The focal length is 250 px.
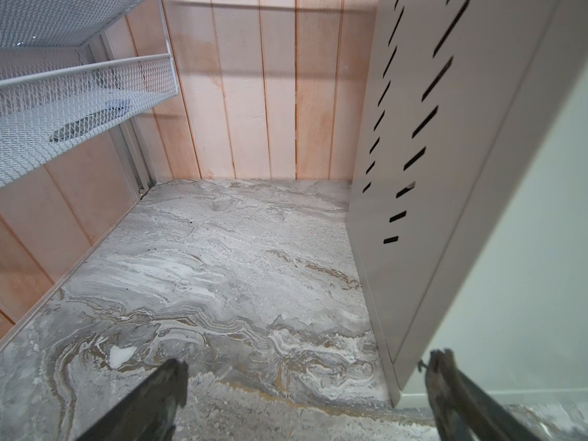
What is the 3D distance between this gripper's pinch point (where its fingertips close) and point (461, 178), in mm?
99

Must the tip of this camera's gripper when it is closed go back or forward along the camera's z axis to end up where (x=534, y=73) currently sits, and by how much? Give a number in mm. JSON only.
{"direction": "back", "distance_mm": 22}

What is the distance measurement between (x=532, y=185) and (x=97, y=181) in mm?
489

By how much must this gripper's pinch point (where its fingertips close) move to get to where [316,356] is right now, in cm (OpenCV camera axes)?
(1.6, 5.4, 11.1)

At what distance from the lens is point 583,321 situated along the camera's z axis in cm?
11.9

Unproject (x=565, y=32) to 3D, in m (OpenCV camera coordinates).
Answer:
(0.070, -0.045, 0.062)

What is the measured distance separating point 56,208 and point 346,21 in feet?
1.512

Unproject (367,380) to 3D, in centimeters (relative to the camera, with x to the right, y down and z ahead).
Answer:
(5.8, 11.7, 18.8)

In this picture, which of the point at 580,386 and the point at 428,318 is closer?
the point at 428,318

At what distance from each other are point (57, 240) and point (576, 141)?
471mm

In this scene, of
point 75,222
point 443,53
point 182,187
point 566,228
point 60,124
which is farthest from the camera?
point 182,187

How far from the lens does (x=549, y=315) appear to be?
116 mm

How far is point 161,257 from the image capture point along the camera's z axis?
298mm

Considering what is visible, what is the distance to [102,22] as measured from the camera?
12.70 inches

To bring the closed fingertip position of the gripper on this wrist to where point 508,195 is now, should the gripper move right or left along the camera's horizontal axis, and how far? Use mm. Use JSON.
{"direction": "right", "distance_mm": 69}

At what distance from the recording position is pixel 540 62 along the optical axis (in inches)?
2.70

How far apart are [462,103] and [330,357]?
187mm

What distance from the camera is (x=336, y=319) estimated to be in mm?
230

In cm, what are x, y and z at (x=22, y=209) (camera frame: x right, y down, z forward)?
(-30.8, -1.2, 29.2)

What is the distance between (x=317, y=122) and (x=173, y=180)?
27.1 cm

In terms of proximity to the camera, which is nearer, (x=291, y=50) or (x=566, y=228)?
(x=566, y=228)

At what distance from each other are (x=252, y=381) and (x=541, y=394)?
0.691ft

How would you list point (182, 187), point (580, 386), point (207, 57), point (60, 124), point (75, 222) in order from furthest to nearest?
point (182, 187), point (207, 57), point (75, 222), point (60, 124), point (580, 386)

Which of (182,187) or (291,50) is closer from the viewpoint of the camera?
(291,50)

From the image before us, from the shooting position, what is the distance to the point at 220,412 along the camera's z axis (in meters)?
0.175

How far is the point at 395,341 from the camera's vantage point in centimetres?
17.1

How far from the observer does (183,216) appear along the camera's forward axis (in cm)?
36.5
